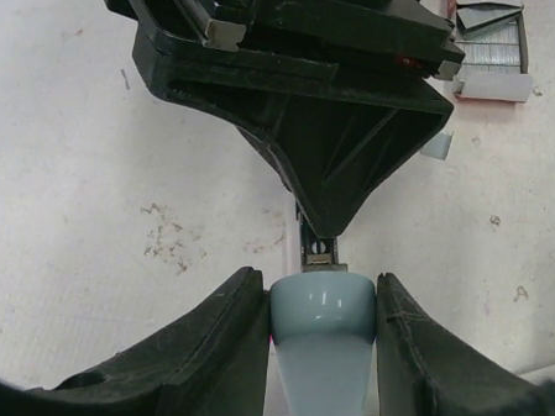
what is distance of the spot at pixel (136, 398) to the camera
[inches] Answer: 2.4
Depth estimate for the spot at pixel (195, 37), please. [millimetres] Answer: 127
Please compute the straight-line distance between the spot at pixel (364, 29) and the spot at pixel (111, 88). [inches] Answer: 7.3
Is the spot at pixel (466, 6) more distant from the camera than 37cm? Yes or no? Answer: no
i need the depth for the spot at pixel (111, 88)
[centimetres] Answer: 29.0
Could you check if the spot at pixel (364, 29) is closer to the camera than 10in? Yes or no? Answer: yes
